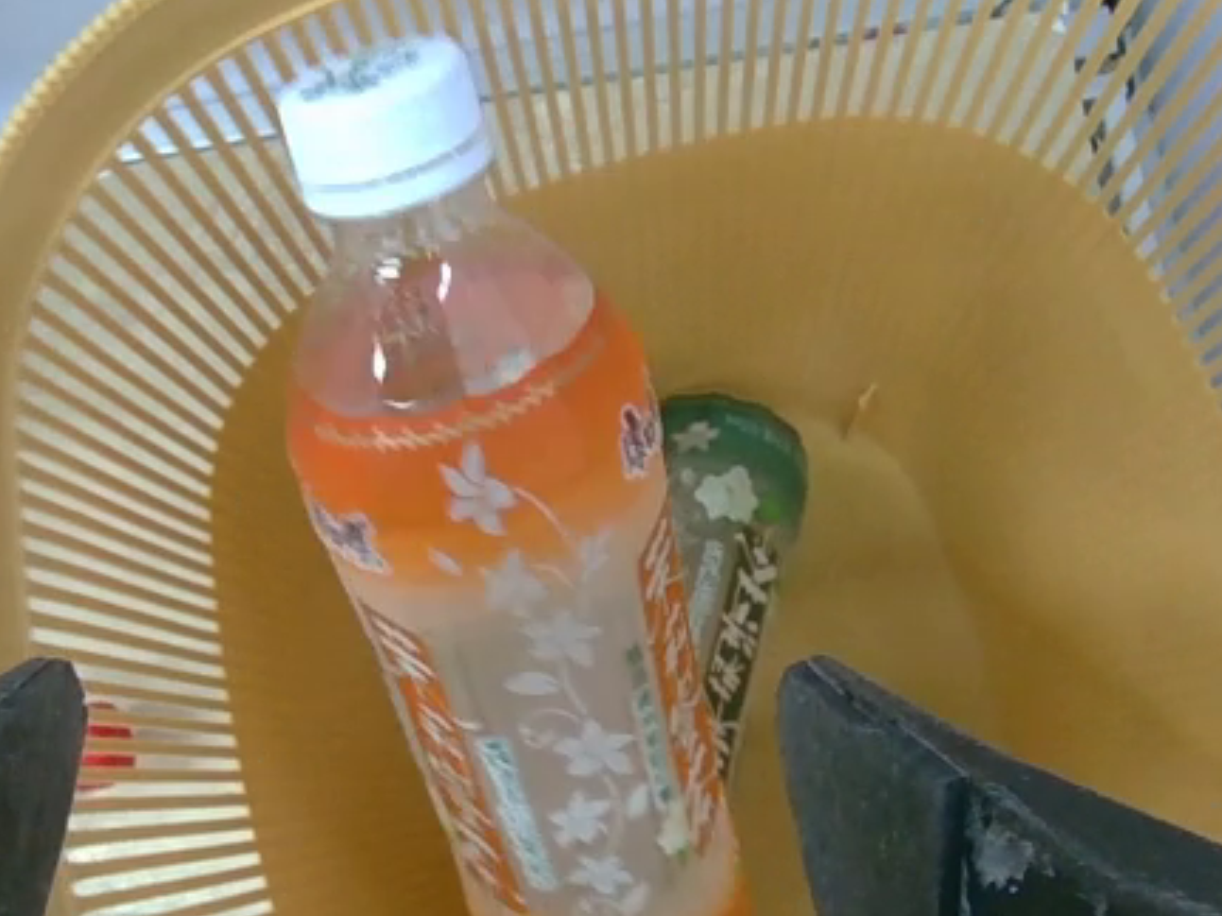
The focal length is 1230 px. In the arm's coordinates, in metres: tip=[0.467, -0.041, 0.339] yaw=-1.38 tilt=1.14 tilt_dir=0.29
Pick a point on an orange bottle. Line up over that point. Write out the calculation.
Orange bottle: pixel (506, 565)
Going straight down, the gripper lands at: (514, 734)
Error right in the image ≈ 0.003 m
Error up in the image ≈ 0.024 m
Image right, in the arm's axes = (cos(yaw), sin(yaw)) = (cos(-1.38), sin(-1.38)) = (0.190, -0.982)
Image up, in the arm's axes = (-sin(yaw), cos(yaw)) = (0.982, 0.190)
Move = error right × image right + error up × image up = 0.003 × (0.190, -0.982) + 0.024 × (0.982, 0.190) = (0.024, 0.002) m
Goal = tip + move = (0.467, -0.041) + (0.024, 0.002) = (0.491, -0.039) m
Distance to move = √(0.024² + 0.002²) = 0.024 m
Lined up before moving (within 0.02 m)? 0.024 ≥ 0.02, so no
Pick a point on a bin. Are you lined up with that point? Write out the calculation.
Bin: pixel (1058, 423)
Going straight down, the gripper lands at: (514, 734)
Error right in the image ≈ 0.133 m
Error up in the image ≈ 0.091 m
Image right, in the arm's axes = (cos(yaw), sin(yaw)) = (cos(-1.38), sin(-1.38)) = (0.190, -0.982)
Image up, in the arm's axes = (-sin(yaw), cos(yaw)) = (0.982, 0.190)
Move = error right × image right + error up × image up = 0.133 × (0.190, -0.982) + 0.091 × (0.982, 0.190) = (0.115, -0.113) m
Goal = tip + move = (0.467, -0.041) + (0.115, -0.113) = (0.582, -0.154) m
Distance to move = √(0.115² + (-0.113)²) = 0.161 m
Lined up (within 0.02 m)? 0.161 ≥ 0.02, so no
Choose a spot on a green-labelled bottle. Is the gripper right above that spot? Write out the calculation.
Green-labelled bottle: pixel (732, 565)
Going straight down, the gripper lands at: (514, 734)
Error right in the image ≈ 0.046 m
Error up in the image ≈ 0.063 m
Image right, in the arm's axes = (cos(yaw), sin(yaw)) = (cos(-1.38), sin(-1.38)) = (0.190, -0.982)
Image up, in the arm's axes = (-sin(yaw), cos(yaw)) = (0.982, 0.190)
Move = error right × image right + error up × image up = 0.046 × (0.190, -0.982) + 0.063 × (0.982, 0.190) = (0.071, -0.033) m
Goal = tip + move = (0.467, -0.041) + (0.071, -0.033) = (0.538, -0.074) m
Distance to move = √(0.071² + (-0.033)²) = 0.078 m
Lined up (within 0.02 m)? 0.078 ≥ 0.02, so no
